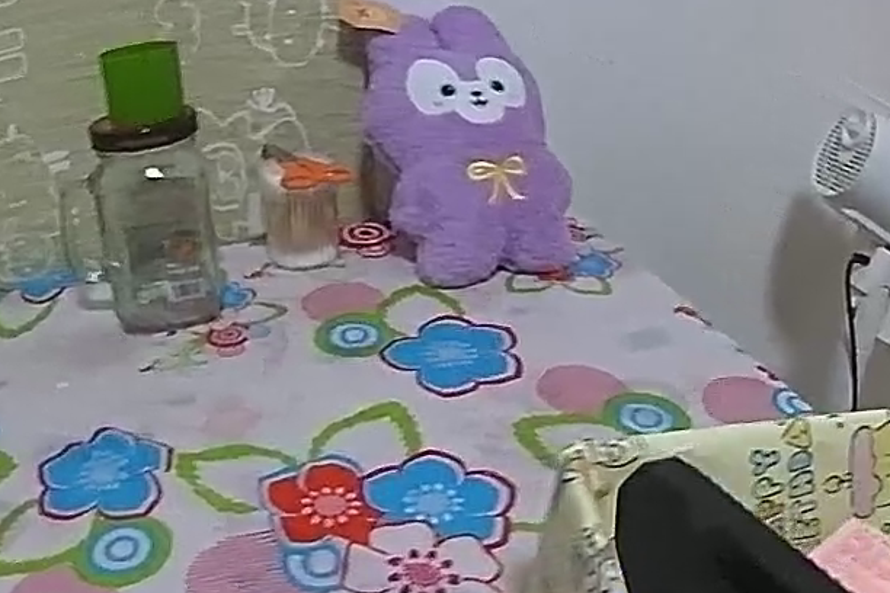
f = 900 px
Trimming the picture from its left side, which would disappear sooner: the small orange-lidded jar at x=298, y=204 or the purple plush bunny at x=479, y=151?
Answer:
the small orange-lidded jar
To keep the small orange-lidded jar at x=298, y=204 from colliding with the purple plush bunny at x=479, y=151, which sideways direction in the image should it not be moved, left or right?
Answer:
right
